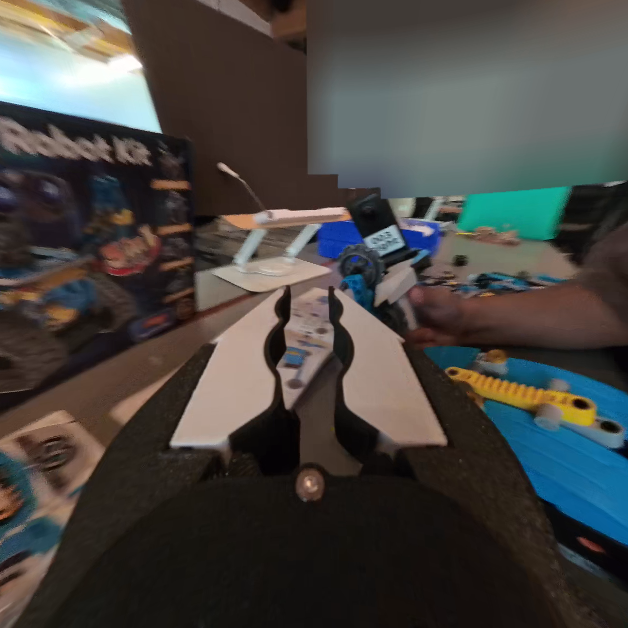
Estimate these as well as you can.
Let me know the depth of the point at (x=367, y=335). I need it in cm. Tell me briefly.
It's 9.7 centimetres away.
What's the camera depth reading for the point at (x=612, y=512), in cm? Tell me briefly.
It's 9.3 centimetres away.
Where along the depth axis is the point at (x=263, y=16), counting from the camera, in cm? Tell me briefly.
It's about 397.0 centimetres away.
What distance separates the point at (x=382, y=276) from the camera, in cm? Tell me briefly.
Roughly 20.6 centimetres from the viewpoint.
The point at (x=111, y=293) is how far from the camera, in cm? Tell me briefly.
Roughly 26.4 centimetres.
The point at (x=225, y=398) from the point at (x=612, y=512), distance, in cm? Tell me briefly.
13.9 centimetres
